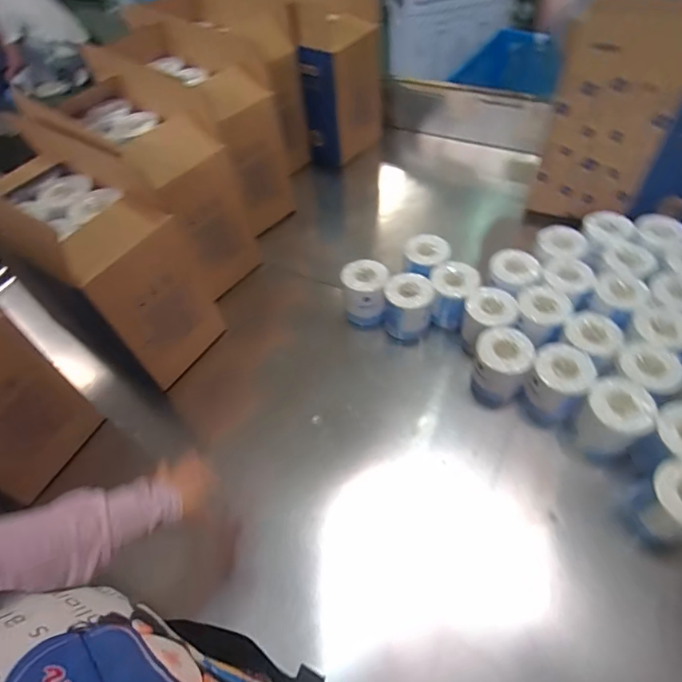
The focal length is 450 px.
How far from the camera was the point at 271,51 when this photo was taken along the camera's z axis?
115.7 centimetres

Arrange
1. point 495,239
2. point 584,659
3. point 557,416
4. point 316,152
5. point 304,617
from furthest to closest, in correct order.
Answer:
point 316,152 → point 495,239 → point 557,416 → point 304,617 → point 584,659

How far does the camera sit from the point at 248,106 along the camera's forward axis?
3.378ft

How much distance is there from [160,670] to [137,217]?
710 millimetres

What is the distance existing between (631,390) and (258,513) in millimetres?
698

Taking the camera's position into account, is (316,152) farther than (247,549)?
Yes

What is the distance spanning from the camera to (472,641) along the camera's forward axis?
0.682 m

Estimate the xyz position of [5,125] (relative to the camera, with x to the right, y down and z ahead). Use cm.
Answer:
(-157.7, -101.0, 208.9)

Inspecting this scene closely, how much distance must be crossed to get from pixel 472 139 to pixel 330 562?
55.41 inches

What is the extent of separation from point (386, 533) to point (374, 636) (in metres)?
0.159

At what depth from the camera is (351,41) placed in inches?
46.84

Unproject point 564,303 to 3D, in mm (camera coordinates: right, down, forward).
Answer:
(443, -74, 882)

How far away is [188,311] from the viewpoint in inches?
35.32

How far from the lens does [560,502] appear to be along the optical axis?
77.6 cm

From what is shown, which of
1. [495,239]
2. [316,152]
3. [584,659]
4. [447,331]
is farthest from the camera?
[316,152]

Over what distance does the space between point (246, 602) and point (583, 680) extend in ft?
1.711

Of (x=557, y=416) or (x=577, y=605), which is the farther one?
(x=557, y=416)

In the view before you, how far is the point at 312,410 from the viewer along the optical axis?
37.07 inches

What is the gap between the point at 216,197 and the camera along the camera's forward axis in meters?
0.946

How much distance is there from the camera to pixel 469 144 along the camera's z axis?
5.149 ft

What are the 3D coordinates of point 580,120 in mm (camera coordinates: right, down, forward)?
(554, -509, 1027)

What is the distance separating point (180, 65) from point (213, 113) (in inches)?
12.45

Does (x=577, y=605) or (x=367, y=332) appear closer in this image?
(x=577, y=605)
